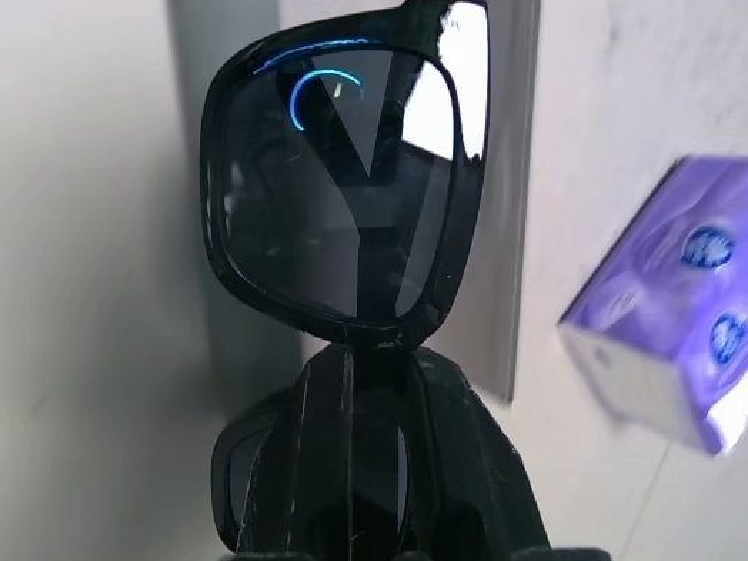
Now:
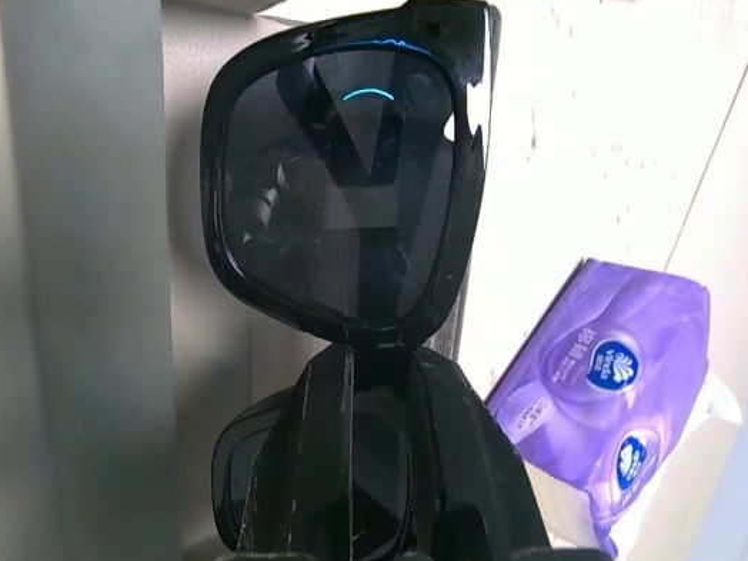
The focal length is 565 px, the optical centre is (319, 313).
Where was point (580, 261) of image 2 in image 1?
[674, 162]
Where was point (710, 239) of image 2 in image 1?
out of view
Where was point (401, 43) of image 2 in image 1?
moved
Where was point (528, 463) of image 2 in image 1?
[617, 343]
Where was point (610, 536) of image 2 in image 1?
[711, 415]
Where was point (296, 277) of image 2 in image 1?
moved
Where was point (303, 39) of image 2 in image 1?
moved
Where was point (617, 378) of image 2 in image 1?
[711, 258]
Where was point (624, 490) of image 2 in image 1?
[722, 365]
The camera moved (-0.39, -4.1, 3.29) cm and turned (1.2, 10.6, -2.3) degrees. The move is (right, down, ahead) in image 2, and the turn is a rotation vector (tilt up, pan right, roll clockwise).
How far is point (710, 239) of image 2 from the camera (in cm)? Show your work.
Match in image 1: out of view, so can't triangulate
Estimated depth ≈ 45.7 cm
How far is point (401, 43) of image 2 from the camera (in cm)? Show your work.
Match in image 1: it moved, so can't triangulate
Estimated depth ≈ 9.9 cm
